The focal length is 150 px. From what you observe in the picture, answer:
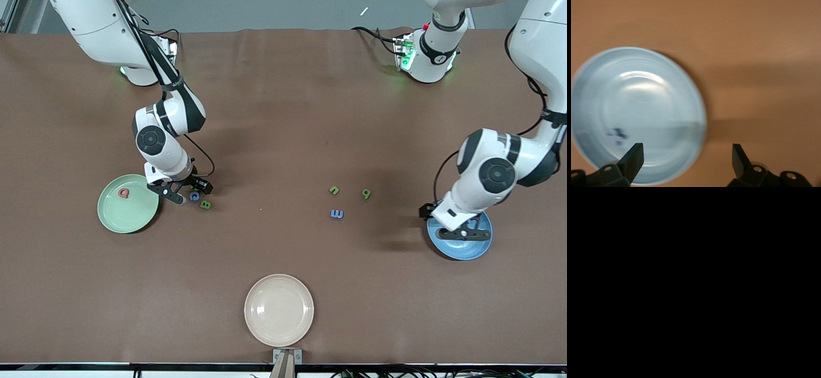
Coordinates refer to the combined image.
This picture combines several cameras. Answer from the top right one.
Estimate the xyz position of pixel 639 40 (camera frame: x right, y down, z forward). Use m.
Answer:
(-0.082, -0.079, 0.215)

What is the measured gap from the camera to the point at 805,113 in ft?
0.680

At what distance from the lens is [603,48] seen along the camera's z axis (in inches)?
8.76

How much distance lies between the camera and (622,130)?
0.235 m

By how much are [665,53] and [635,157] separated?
141 millimetres

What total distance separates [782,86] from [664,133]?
182mm

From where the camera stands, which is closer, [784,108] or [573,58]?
[784,108]

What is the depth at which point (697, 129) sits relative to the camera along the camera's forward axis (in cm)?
20.6

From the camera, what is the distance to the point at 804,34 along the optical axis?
0.630ft

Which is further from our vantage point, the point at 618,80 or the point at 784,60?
the point at 618,80

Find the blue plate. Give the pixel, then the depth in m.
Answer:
(637, 113), 0.228 m

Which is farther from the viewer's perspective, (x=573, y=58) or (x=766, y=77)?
(x=573, y=58)

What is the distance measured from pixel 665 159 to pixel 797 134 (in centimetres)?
19.5

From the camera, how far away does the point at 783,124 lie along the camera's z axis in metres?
0.213

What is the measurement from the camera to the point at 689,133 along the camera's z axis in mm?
218

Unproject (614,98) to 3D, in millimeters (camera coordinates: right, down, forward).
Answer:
(-125, 5, 228)

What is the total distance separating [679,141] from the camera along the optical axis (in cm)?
22.6

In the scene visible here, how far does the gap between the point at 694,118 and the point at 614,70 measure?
0.440ft
